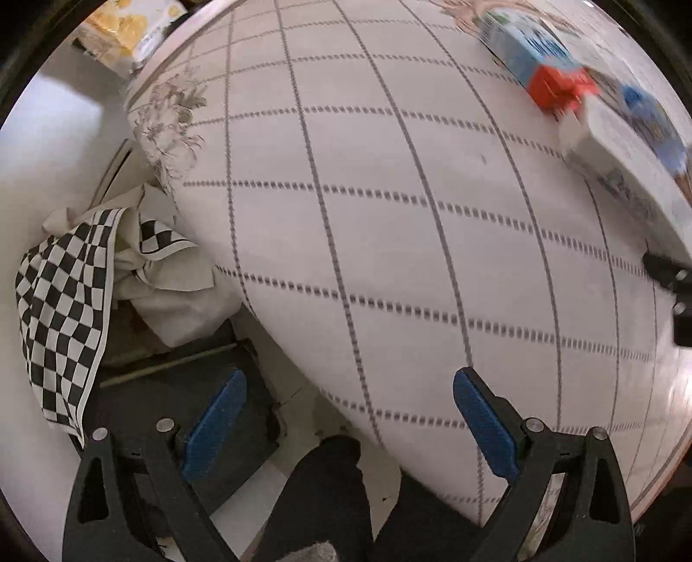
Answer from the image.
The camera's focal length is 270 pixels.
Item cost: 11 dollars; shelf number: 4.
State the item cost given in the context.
The item cost is 11 dollars.
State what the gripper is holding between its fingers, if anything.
The gripper isn't holding anything between its fingers.
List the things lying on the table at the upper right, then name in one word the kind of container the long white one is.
Box
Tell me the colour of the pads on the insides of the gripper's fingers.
The pads on the gripper's fingers are blue.
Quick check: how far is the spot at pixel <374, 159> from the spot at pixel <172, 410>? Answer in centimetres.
Roughly 67 cm
